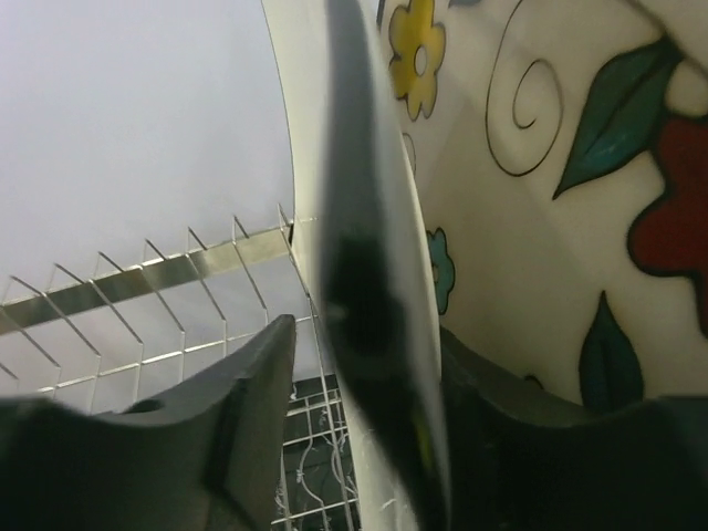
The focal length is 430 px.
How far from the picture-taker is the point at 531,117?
0.11 meters

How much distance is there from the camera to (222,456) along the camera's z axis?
0.241 ft

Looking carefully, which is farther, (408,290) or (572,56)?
(408,290)

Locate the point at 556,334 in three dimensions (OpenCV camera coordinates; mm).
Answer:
(49, 16, 106)

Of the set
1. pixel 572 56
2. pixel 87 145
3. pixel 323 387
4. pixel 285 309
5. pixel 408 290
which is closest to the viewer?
pixel 572 56

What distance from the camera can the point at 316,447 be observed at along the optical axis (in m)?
0.56

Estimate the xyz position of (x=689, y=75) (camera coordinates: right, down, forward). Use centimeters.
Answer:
(5.0, -3.0, 6.5)

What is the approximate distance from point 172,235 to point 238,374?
0.33 meters

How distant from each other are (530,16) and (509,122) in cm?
2.6

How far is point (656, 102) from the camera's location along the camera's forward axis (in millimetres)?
72

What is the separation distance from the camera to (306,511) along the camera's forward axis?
506 millimetres

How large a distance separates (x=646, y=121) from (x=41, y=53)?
1.097 feet

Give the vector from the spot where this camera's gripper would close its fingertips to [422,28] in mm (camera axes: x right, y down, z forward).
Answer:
(26, -113, 17)

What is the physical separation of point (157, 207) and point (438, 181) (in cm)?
28.3

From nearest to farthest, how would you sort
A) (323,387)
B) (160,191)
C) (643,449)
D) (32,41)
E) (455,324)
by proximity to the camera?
(643,449), (455,324), (32,41), (160,191), (323,387)

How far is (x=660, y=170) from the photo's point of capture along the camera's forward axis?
0.07 meters

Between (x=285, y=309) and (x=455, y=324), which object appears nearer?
(x=455, y=324)

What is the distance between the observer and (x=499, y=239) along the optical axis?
0.423 ft

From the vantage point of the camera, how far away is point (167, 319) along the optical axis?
47.9 centimetres

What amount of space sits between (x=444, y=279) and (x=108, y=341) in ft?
1.52

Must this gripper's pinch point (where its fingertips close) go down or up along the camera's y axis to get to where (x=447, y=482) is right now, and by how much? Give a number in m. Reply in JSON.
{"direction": "down", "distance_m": 0.028}

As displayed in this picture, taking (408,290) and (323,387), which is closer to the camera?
(408,290)

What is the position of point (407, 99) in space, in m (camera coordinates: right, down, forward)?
(0.022, -0.075, 0.189)

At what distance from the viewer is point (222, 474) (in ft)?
0.24

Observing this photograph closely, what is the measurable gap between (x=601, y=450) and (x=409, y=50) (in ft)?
0.57

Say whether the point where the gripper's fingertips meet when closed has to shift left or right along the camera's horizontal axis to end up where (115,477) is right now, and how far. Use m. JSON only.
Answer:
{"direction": "left", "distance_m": 0.025}

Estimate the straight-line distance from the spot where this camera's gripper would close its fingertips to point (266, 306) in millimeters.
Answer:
349
